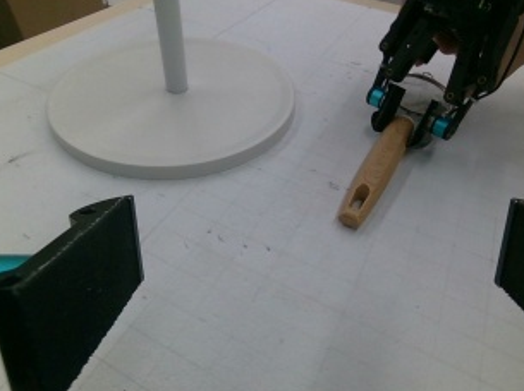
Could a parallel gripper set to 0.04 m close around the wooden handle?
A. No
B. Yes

B. Yes

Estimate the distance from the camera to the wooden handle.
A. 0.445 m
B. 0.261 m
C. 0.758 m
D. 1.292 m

B. 0.261 m

